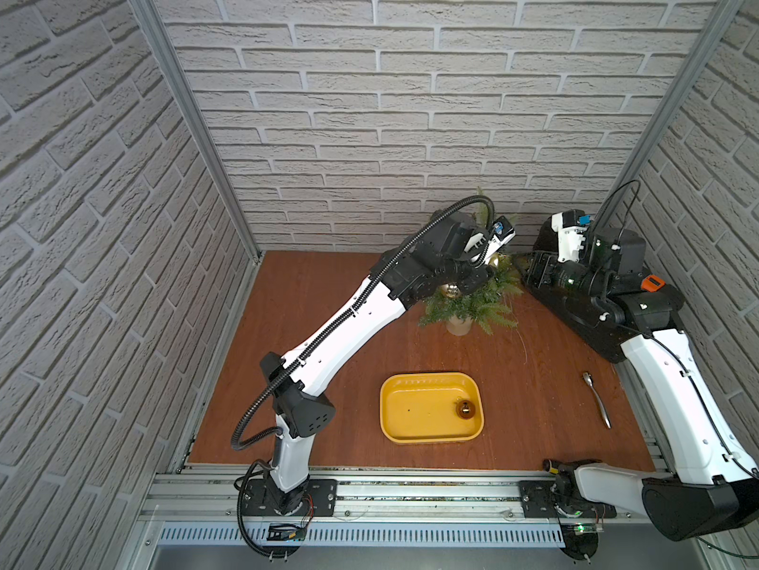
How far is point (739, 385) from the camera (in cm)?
68.5
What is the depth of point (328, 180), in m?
1.049
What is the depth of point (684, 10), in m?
0.722
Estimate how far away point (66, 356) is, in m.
0.561
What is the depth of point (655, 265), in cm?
91.5
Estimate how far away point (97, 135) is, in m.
0.609
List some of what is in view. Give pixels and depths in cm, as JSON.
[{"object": "metal spoon", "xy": [588, 377], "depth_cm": 92.1}, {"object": "white tree pot", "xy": [456, 327], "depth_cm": 100.3}, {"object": "yellow black screwdriver handle", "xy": [552, 466], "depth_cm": 78.0}]
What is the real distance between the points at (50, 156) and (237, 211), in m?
0.576
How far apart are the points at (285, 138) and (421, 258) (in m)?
0.658
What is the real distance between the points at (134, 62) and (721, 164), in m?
1.238
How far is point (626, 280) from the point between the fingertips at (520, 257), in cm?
22.3
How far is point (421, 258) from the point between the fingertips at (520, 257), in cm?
27.8
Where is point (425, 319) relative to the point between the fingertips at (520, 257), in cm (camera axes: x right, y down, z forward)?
-18.1, 14.8, 22.9
